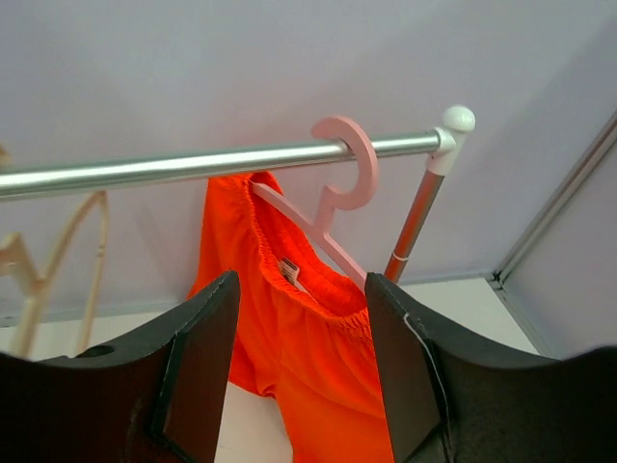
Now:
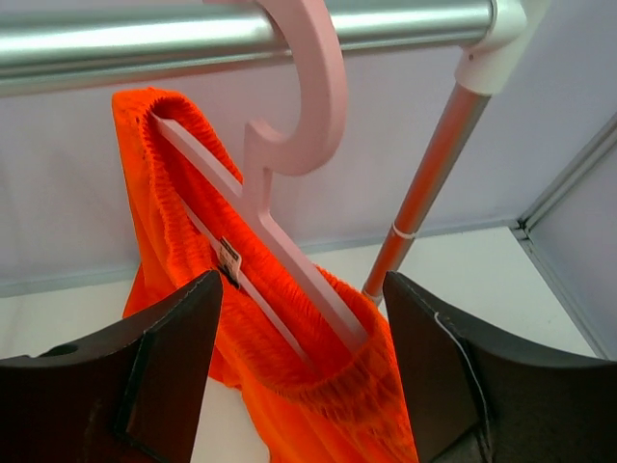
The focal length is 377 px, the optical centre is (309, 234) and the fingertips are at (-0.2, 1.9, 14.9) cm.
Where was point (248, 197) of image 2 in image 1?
[319, 222]
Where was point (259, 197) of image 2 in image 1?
[326, 223]
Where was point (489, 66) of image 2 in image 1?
[441, 162]
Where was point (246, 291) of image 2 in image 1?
[300, 292]
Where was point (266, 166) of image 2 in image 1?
[333, 206]
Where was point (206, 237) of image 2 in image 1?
[275, 256]
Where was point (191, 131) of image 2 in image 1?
[276, 191]
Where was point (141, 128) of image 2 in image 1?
[245, 187]
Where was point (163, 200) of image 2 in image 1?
[256, 229]
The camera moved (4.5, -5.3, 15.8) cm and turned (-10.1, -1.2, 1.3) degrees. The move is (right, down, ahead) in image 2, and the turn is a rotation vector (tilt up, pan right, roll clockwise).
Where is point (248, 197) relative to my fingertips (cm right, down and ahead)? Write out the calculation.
In image 1: (319, 222)
Lens distortion: small
With the camera's turn undone = (319, 222) rotated by (10.1, 1.2, -1.3) degrees = (326, 154)
Shift in x = 326 - 248 = 78 px
Pixels from centre = 326 - 309 = 17 px
Depth = (focal length * move right - pixels from centre * move ahead) / shift = (377 * 4.5 - 17 * 15.8) / 78 = (1696.5 - 268.6) / 78 = 1427.9 / 78 = 18.3 cm
Right of the camera = (x - centre x) * depth / focal length = (248 - 309) * 18.3 / 377 = -3.0 cm
Down from the camera = (y - centre y) * depth / focal length = (197 - 234) * 18.3 / 377 = -1.8 cm
Offset = (right, down, depth) - fingertips = (-3.0, -1.8, 18.3) - (-0.2, 1.9, 14.9) = (-2.8, -3.7, 3.4) cm
Would closing now pinch that exact spot? no
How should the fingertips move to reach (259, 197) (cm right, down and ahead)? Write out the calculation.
In image 1: (326, 223)
Lens distortion: small
With the camera's turn undone = (326, 223) rotated by (10.1, 1.2, -1.3) degrees = (333, 155)
Shift in x = 333 - 259 = 74 px
Pixels from centre = 333 - 309 = 24 px
Depth = (focal length * move right - pixels from centre * move ahead) / shift = (377 * 4.5 - 24 * 15.8) / 74 = (1696.5 - 379.2) / 74 = 1317.3 / 74 = 17.8 cm
Right of the camera = (x - centre x) * depth / focal length = (259 - 309) * 17.8 / 377 = -2.4 cm
Down from the camera = (y - centre y) * depth / focal length = (197 - 234) * 17.8 / 377 = -1.7 cm
Offset = (right, down, depth) - fingertips = (-2.4, -1.7, 17.8) - (-0.2, 1.9, 14.9) = (-2.2, -3.6, 2.9) cm
Would closing now pinch that exact spot? no
